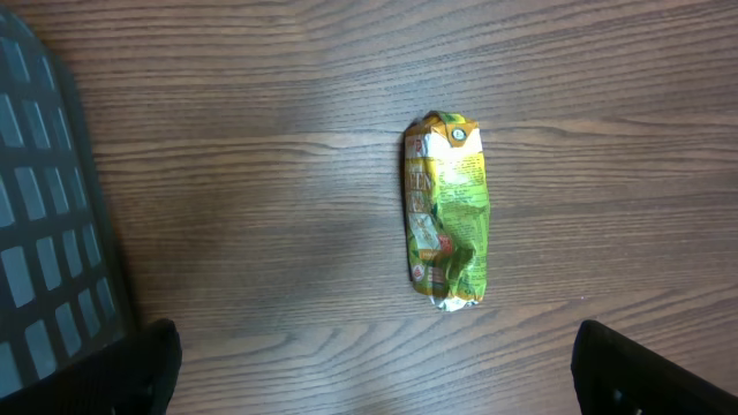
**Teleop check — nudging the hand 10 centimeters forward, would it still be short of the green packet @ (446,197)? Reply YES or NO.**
YES.

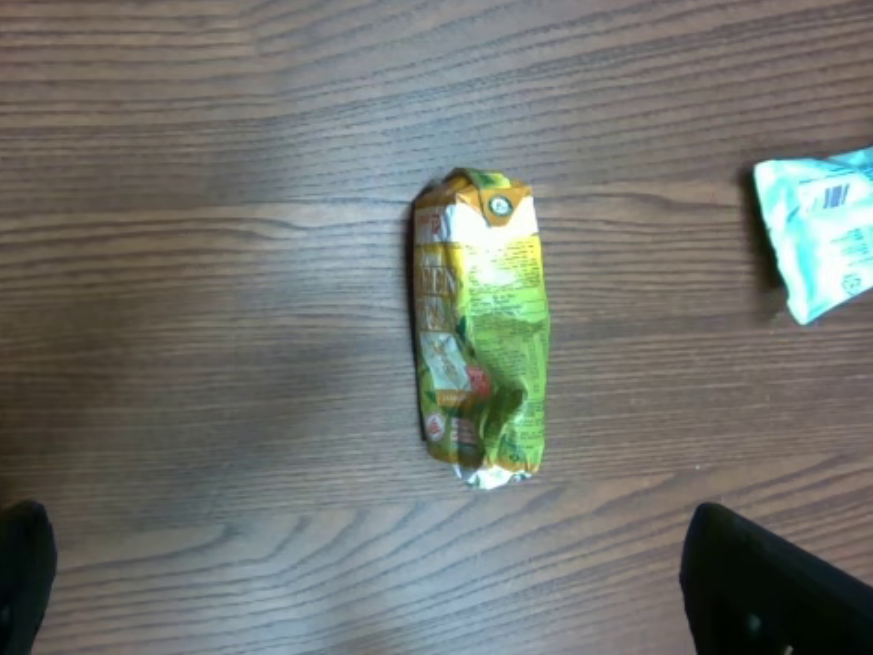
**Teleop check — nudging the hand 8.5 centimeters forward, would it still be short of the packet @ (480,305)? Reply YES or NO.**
YES.

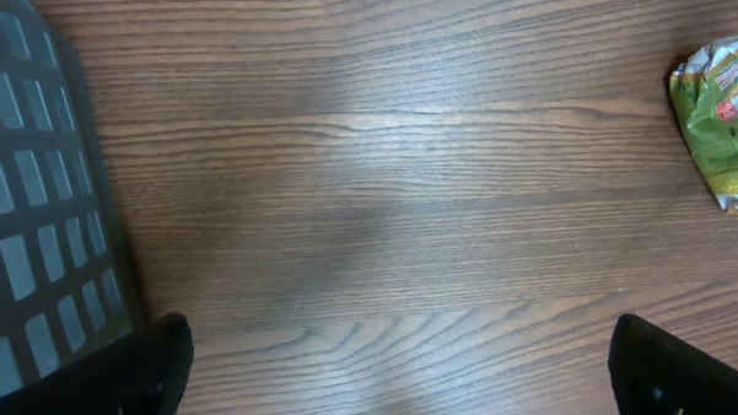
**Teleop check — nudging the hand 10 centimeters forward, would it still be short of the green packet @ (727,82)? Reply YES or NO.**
YES.

